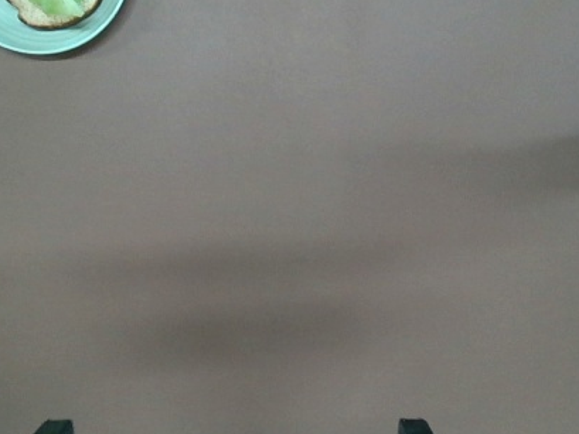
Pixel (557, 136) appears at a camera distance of 64.6 cm.
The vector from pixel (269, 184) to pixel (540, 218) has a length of 32.6 cm.
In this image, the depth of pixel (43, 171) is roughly 60.5 cm.
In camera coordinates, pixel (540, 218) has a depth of 66.2 cm.
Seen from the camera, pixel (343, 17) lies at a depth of 60.1 cm.
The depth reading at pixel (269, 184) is 62.9 cm.
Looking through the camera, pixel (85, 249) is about 62.5 cm away.
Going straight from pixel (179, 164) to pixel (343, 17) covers 24.3 cm.
